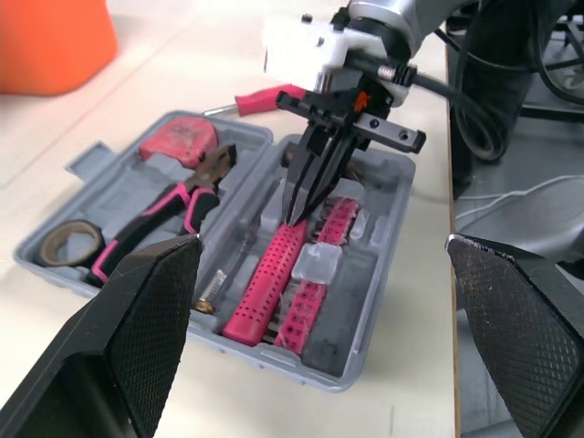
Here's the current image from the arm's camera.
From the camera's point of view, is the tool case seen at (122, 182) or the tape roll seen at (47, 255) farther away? The tool case.
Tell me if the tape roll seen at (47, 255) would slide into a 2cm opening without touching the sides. Nope.
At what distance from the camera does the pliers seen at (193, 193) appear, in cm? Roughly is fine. 28cm.
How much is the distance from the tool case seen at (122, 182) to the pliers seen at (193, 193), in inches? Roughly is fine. 3in.
